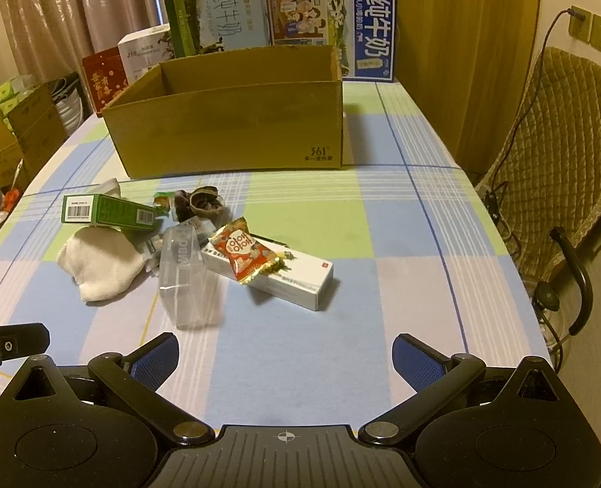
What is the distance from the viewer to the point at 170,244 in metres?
0.287

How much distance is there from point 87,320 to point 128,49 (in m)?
0.623

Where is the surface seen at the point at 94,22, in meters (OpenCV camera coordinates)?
(-1.043, -1.165, 1.138)

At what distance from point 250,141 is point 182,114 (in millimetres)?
100

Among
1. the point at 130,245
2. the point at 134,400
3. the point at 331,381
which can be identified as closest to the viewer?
the point at 134,400

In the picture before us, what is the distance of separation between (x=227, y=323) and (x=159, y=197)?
22.2 centimetres

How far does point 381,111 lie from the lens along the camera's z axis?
0.581 m

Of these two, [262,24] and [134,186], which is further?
[262,24]

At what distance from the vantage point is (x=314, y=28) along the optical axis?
2.005 ft

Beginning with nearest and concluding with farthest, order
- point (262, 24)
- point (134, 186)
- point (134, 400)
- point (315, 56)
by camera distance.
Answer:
point (134, 400) < point (134, 186) < point (315, 56) < point (262, 24)

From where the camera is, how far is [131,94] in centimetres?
44.5

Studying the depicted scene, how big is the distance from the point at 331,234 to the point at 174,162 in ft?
0.856

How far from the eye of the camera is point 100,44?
1.245 meters

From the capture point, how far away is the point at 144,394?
0.065m

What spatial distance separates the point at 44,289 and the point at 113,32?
5.313 feet

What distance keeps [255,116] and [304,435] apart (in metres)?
0.396

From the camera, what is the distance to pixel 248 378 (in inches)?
9.91

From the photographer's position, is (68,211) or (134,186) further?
(134,186)

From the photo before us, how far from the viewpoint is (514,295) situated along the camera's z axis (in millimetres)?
291

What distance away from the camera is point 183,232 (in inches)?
12.22

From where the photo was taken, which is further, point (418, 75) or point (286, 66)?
point (418, 75)

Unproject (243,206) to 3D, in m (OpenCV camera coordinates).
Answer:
(-0.073, -0.048, 0.409)

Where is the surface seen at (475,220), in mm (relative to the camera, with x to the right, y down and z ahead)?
(222, -32, 371)
